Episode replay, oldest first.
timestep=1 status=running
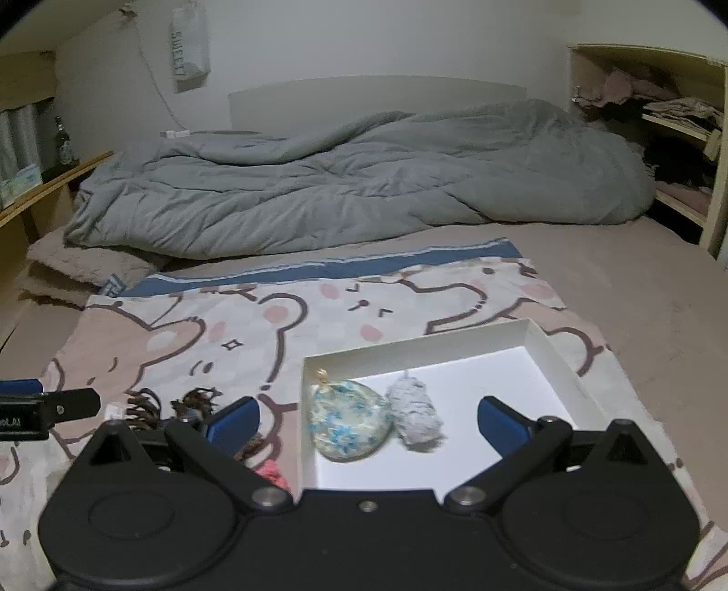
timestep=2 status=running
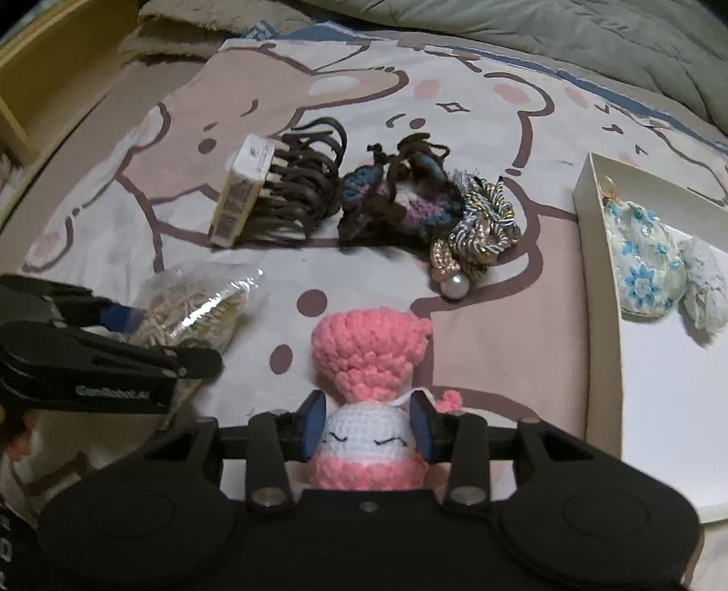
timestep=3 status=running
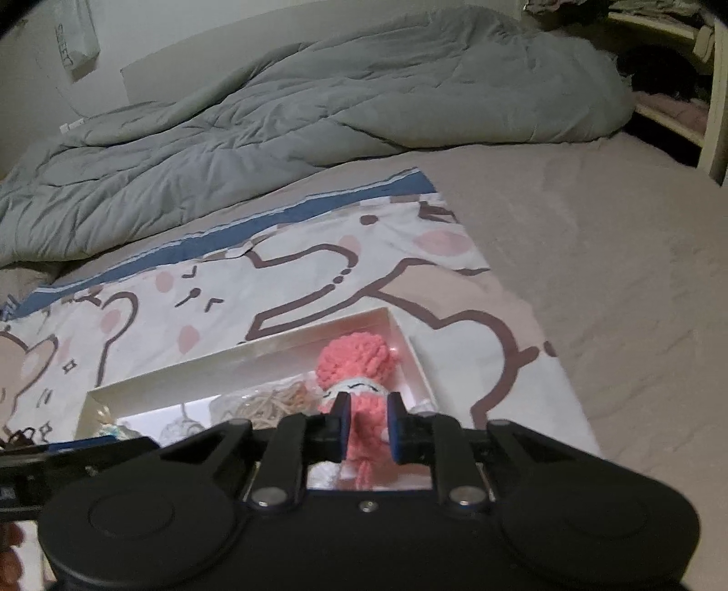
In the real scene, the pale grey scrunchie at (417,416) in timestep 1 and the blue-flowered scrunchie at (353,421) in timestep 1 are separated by 0.070 meters, point to point.
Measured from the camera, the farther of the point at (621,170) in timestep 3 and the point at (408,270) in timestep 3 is the point at (621,170) in timestep 3.
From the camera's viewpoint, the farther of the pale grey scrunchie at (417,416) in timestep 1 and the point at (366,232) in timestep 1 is the point at (366,232) in timestep 1.
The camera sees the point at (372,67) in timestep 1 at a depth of 1.001 meters.
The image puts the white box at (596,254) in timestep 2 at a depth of 0.194 meters.
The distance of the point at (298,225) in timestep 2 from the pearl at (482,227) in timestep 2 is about 0.131 meters.
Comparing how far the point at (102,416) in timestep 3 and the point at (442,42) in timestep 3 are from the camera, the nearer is the point at (102,416) in timestep 3.
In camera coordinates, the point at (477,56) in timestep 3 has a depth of 0.636 meters.
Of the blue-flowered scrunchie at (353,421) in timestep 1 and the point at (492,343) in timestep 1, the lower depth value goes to the blue-flowered scrunchie at (353,421) in timestep 1.
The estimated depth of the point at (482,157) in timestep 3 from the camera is 0.561 meters.
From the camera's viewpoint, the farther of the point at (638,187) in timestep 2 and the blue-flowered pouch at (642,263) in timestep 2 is the point at (638,187) in timestep 2.
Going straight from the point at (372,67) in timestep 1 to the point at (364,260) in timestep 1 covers 0.853 meters.
